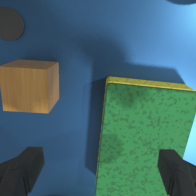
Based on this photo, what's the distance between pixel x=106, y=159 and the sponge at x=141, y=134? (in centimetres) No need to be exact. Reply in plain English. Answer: Best guess: 4 centimeters.
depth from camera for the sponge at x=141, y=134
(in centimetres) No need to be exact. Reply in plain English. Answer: Its depth is about 14 centimeters.
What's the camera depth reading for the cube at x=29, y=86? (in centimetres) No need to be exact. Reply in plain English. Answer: 13 centimeters.
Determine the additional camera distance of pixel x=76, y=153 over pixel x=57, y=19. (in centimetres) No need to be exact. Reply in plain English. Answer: That's about 4 centimeters.
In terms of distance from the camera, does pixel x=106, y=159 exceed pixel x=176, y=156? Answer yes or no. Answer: yes
